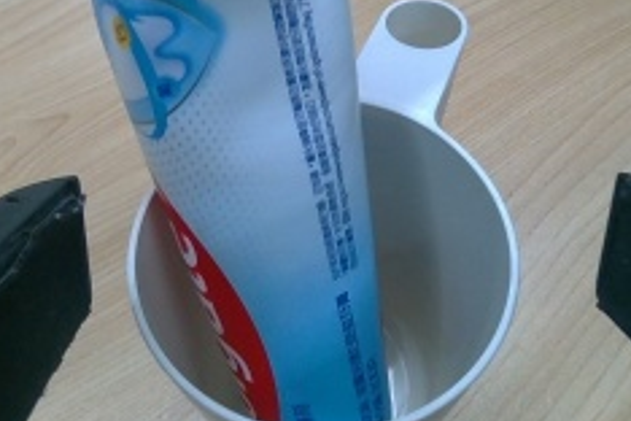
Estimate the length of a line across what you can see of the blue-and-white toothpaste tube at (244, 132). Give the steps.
Physical span ≈ 4.1 cm
Opposite edges: (143, 147), (356, 116)
Span in pixels = √((356 - 143)² + (147 - 116)²) = 215 px
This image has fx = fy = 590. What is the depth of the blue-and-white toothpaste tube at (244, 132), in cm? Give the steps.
Depth = focal length · physical span / span in pixels = 590 · 4.1 / 215 = 11.3 cm
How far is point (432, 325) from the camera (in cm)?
16.5
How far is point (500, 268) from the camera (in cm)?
11.5
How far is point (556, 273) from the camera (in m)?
0.213
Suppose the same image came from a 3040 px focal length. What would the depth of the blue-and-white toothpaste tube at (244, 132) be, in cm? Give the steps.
Depth = focal length · physical span / span in pixels = 3040 · 4.1 / 215 = 58.0 cm
